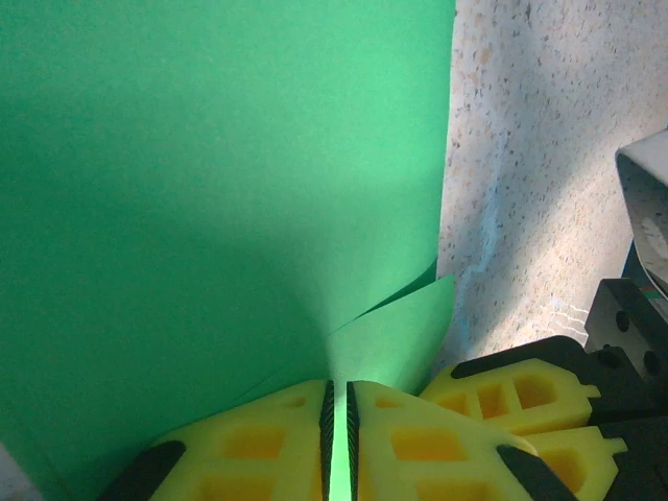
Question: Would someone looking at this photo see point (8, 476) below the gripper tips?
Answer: yes

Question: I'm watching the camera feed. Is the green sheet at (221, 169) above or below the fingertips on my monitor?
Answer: above

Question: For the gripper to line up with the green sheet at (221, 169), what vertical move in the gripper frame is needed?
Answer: up by 5.6 cm

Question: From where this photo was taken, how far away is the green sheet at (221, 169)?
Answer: 6.0 cm

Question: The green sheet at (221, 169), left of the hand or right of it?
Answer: left

